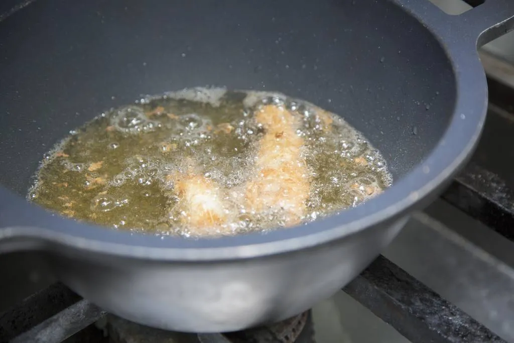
How far away does the battered food piece at column 279, row 167 sit from the point where this was shot? about 56.7 cm
